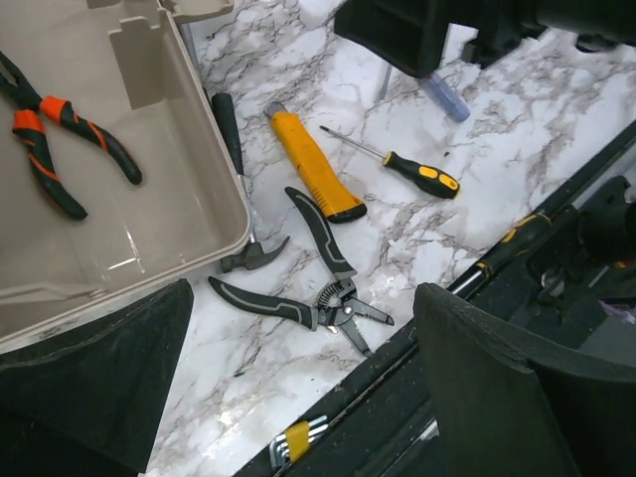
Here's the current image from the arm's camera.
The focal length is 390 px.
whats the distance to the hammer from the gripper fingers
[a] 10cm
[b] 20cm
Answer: [b] 20cm
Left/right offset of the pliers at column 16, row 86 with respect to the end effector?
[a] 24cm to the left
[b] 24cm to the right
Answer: [a] 24cm to the left
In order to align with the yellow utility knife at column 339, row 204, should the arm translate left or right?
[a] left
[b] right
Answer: [b] right
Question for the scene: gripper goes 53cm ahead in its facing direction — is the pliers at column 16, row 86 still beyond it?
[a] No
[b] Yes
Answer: [a] No
